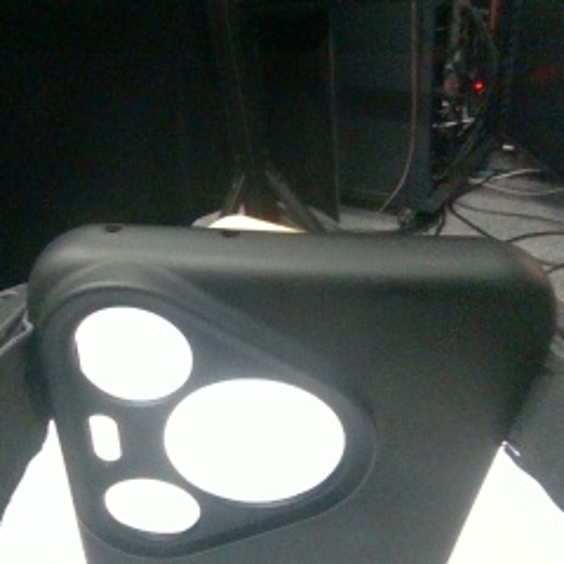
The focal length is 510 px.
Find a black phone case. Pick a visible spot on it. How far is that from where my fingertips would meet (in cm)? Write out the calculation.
Where the fingertips would meet: pixel (255, 310), depth ≈ 11.2 cm
Black phone case: pixel (283, 388), depth ≈ 7.8 cm
Forward = object depth - fingertip depth = 7.8 - 11.2 = -3.4 cm
Right of the fingertips ≈ 0.2 cm
Down from the fingertips ≈ 1.0 cm
Straight-line distance = √(forward² + right² + down²) = √((-3.4)² + 0.2² + 1.0²) = 3.5 cm
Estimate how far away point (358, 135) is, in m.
1.51
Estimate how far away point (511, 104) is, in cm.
181.5
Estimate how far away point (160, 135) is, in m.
1.42
